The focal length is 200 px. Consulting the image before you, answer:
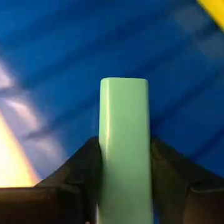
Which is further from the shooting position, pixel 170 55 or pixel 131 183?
pixel 170 55

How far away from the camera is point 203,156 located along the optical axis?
5.27 inches

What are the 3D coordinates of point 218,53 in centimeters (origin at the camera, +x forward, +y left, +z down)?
(15.5, -8.0, -4.5)

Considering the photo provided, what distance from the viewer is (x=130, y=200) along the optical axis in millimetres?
85

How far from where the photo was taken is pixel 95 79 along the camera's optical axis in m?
0.137

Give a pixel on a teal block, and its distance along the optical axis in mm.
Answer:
(123, 137), 92 mm

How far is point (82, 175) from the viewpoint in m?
0.064

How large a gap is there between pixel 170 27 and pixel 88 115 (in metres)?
0.092

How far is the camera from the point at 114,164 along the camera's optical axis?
0.088 meters

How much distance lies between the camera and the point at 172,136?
13.4 centimetres

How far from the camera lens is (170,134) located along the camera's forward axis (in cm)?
13.4

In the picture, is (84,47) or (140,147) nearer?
(140,147)

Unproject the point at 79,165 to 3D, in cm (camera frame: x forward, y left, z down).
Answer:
(7.1, 1.2, 1.9)

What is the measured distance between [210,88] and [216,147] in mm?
42

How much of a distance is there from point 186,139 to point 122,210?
0.071 meters

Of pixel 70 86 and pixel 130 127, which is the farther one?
pixel 70 86

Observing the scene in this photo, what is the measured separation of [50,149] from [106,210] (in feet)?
0.184

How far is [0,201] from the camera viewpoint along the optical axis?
0.034 meters
